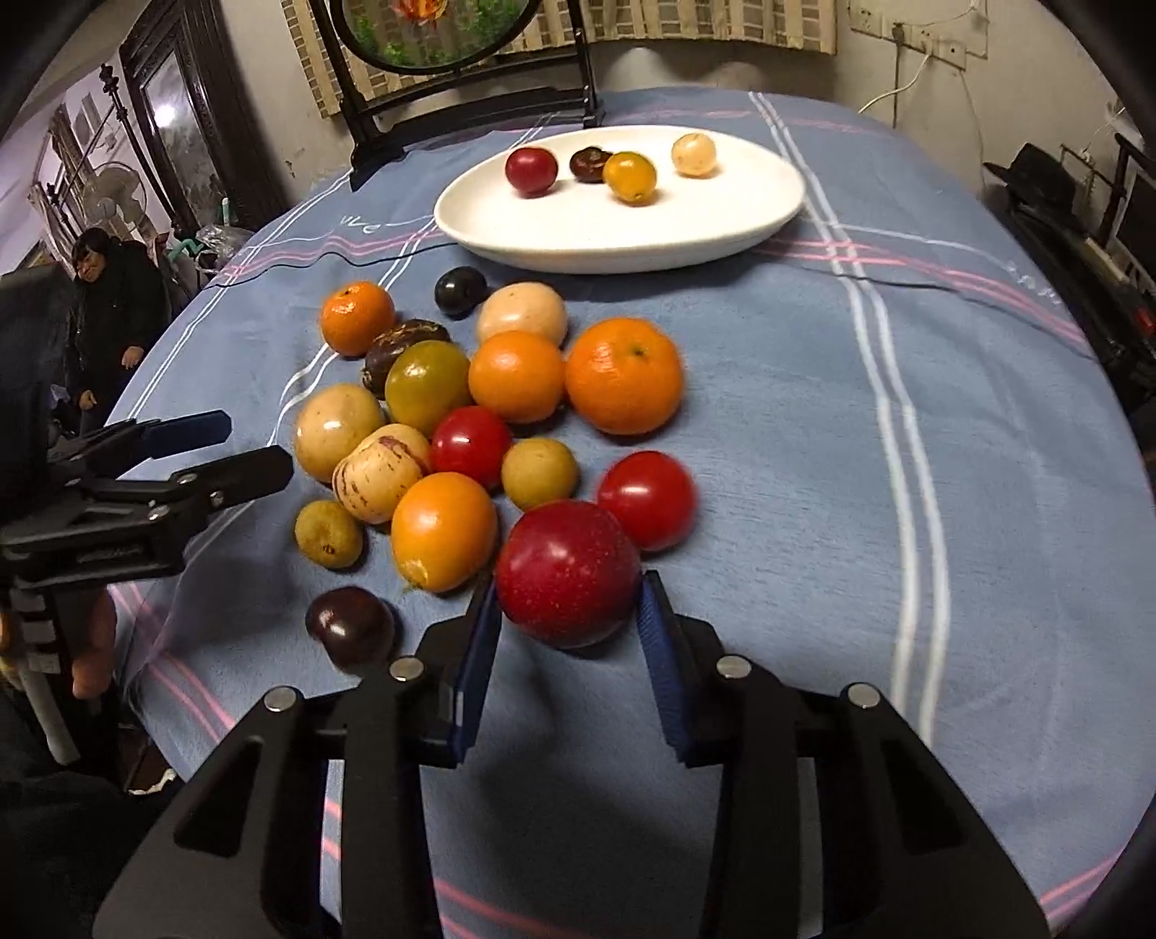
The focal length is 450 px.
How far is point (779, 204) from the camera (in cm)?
22.0
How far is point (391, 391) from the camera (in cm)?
17.3
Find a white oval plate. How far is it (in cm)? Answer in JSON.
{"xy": [723, 216], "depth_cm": 24.9}
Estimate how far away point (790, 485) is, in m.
0.145
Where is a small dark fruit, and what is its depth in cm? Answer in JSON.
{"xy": [351, 625], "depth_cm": 12.5}
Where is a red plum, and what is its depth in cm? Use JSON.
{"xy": [566, 572], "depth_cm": 10.0}
